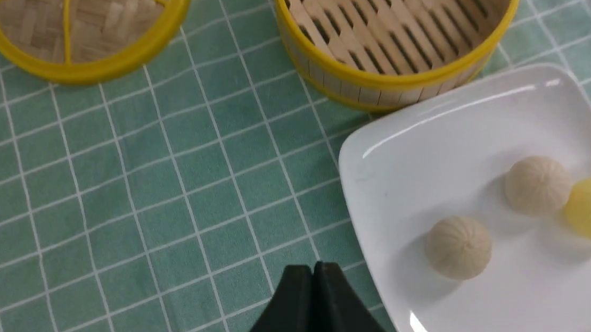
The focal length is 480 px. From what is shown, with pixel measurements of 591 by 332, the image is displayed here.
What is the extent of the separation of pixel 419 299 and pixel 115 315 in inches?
10.57

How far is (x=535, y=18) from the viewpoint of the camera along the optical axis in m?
0.50

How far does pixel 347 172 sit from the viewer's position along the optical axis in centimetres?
43.0

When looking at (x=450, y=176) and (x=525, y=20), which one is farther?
(x=525, y=20)

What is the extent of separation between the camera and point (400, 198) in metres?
0.43

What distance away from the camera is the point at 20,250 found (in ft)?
1.48

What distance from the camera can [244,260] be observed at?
438 mm

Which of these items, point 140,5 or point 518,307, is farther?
point 140,5

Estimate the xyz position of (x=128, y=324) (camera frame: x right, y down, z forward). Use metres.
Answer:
(-0.149, 0.142, 0.427)

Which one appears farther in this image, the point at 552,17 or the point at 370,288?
the point at 552,17

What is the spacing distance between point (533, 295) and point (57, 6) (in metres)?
0.52

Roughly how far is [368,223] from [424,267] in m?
0.06

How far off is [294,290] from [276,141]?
37.2 centimetres

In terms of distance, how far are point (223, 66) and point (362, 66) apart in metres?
0.14

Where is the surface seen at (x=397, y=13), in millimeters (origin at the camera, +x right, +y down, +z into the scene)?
(97, -145, 461)

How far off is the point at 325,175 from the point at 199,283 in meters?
0.15

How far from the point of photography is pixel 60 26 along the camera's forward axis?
48.2 cm

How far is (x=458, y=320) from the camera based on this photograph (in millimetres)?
405

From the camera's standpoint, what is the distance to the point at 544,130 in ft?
1.46

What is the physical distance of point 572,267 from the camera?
0.41 metres

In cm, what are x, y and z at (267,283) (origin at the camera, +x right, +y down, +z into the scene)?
(-2.5, 10.6, 43.1)
